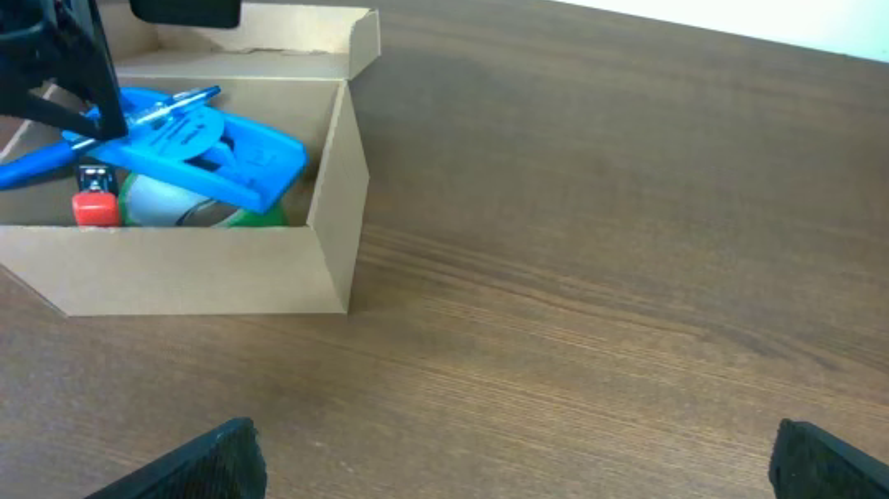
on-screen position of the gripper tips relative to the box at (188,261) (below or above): below
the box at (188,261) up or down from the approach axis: down
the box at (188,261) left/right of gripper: left
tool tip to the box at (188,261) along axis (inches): 8.3
